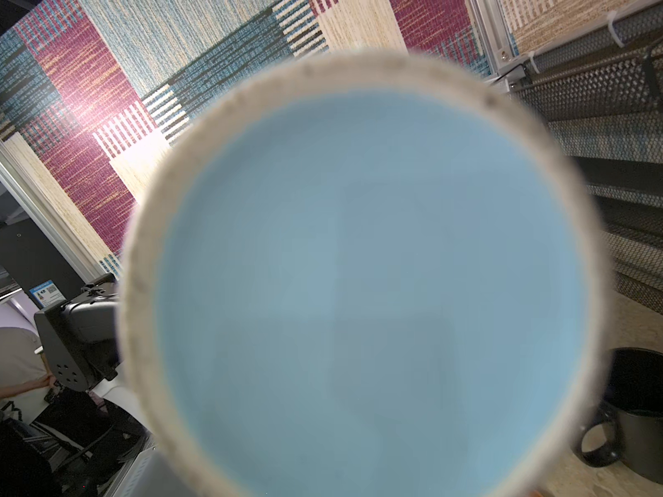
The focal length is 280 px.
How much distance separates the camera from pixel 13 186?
0.604 m

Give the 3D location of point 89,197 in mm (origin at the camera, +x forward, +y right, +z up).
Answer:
(642, -562, 110)

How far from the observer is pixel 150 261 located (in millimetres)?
51

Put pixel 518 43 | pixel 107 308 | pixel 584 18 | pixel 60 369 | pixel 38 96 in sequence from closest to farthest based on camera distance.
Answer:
pixel 107 308, pixel 60 369, pixel 584 18, pixel 518 43, pixel 38 96

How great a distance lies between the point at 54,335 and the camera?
32.9 centimetres

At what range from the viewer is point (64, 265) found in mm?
676

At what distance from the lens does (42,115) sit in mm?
588

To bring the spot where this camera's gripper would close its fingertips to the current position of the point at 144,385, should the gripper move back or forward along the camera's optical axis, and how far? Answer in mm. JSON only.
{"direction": "back", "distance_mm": 41}

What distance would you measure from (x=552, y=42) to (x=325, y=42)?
0.392 m

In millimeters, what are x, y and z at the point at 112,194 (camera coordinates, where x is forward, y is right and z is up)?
(641, -507, 118)

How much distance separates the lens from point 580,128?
0.493 m

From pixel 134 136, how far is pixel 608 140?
2.951ft

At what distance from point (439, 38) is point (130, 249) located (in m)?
0.705

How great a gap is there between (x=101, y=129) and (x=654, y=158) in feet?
3.269

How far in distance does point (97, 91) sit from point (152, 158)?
6.05 inches

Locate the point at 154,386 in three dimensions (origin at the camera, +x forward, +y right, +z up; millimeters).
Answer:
(54, -34, -25)

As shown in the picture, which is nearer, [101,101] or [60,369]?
[60,369]

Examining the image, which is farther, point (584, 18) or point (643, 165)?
point (643, 165)

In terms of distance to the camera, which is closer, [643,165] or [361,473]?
[361,473]

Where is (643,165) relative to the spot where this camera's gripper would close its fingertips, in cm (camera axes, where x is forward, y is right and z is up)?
(32.9, 47.3, 16.7)

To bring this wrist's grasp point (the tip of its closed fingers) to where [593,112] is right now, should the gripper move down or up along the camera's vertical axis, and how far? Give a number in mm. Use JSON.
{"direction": "up", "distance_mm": 176}

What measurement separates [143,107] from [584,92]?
73.4 cm

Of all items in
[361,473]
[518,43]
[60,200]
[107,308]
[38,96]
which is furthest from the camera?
[60,200]

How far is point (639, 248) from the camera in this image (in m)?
0.487

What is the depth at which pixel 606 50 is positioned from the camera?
1.171ft

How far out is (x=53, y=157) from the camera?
61.3 cm

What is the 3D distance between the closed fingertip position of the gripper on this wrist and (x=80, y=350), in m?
0.408
